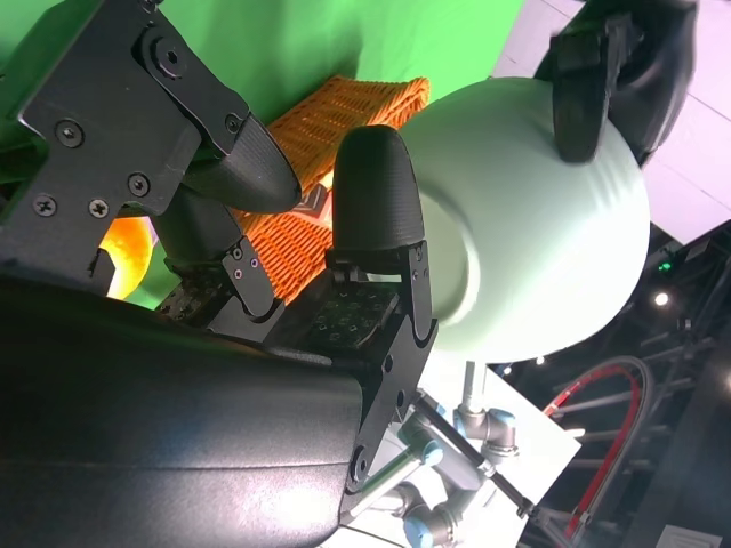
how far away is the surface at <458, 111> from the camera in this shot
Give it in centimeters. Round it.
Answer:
28 cm
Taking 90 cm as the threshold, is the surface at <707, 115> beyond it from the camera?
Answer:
yes
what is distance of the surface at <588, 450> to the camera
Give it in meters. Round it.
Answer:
4.74 m
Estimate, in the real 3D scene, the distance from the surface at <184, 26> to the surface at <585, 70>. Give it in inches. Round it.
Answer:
10 in
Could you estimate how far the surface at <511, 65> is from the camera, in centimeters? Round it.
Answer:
250 cm
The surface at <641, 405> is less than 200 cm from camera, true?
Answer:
no
